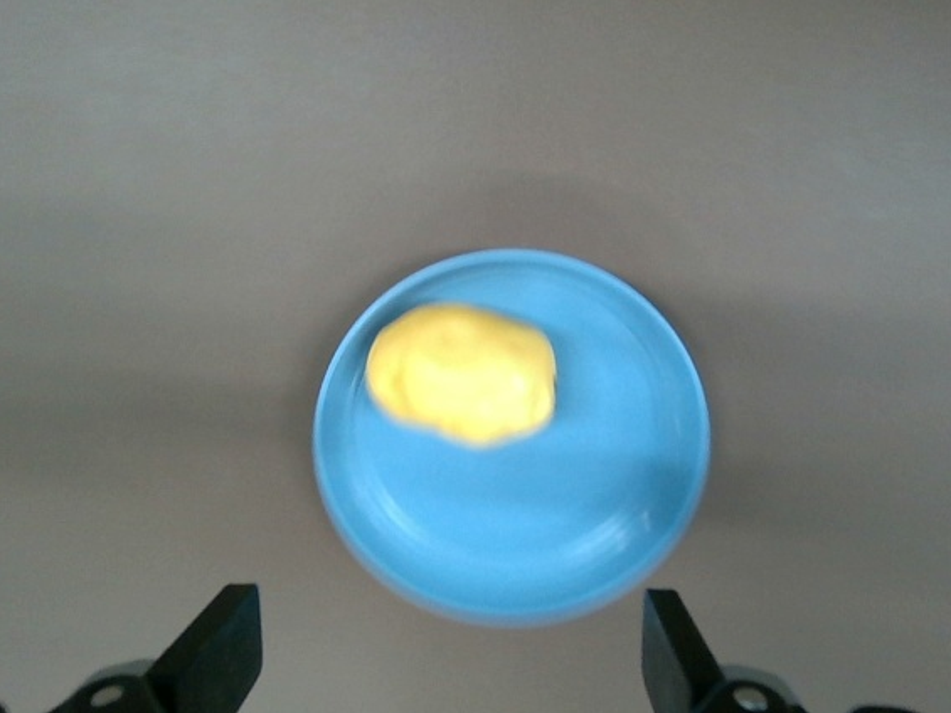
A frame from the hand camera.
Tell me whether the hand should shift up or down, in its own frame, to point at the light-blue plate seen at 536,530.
It's down.
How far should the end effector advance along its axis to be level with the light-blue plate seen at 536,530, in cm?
18.9 centimeters along the approach axis.
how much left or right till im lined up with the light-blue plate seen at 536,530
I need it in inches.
About 1.3 inches to the right.
